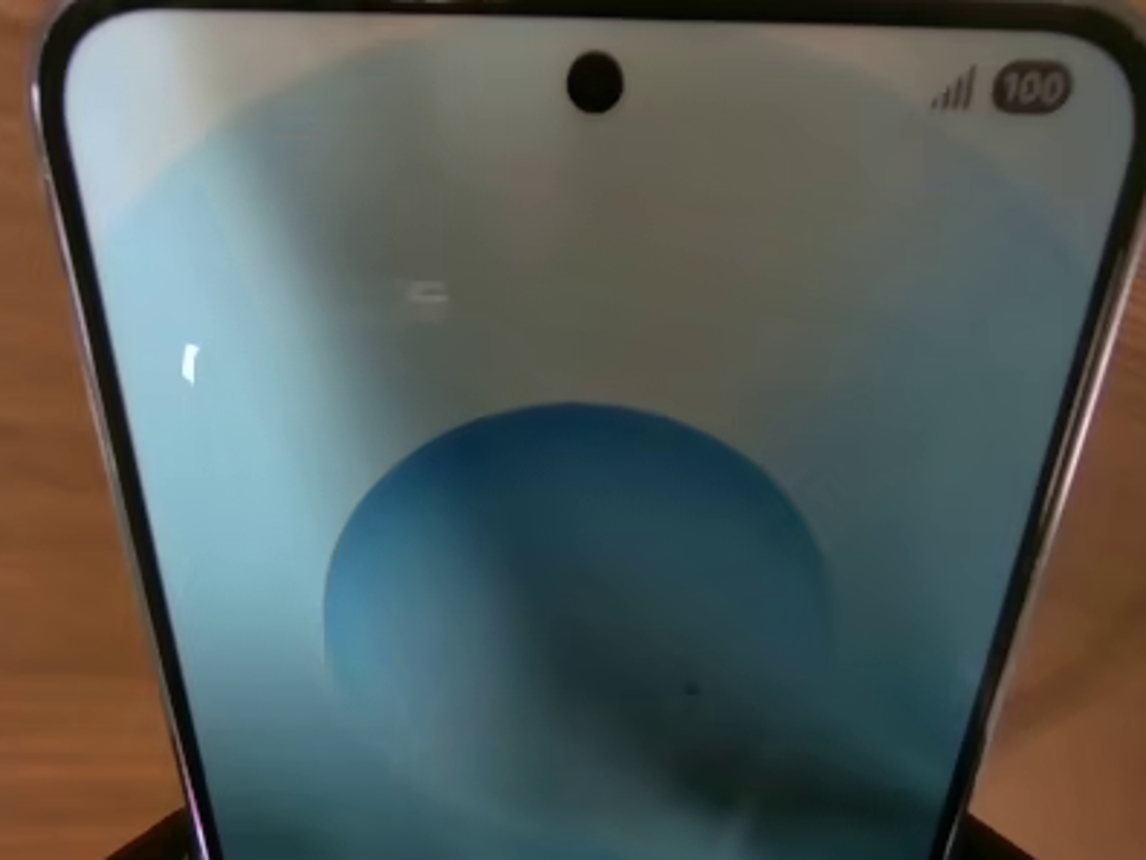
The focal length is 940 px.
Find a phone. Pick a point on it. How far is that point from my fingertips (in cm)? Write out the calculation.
Where the fingertips would meet: pixel (572, 853), depth ≈ 9.5 cm
Phone: pixel (597, 299), depth ≈ 6.3 cm
Ahead = object depth - fingertip depth = 6.3 - 9.5 = -3.2 cm
Right of the fingertips ≈ 0.2 cm
Down from the fingertips ≈ -4.8 cm
Distance = sqrt(ahead^2 + right^2 + down^2) = sqrt((-3.2)^2 + 0.2^2 + (-4.8)^2) = 5.8 cm
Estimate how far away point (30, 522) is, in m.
0.173
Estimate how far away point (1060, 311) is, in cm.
6.3
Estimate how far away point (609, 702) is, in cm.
7.6
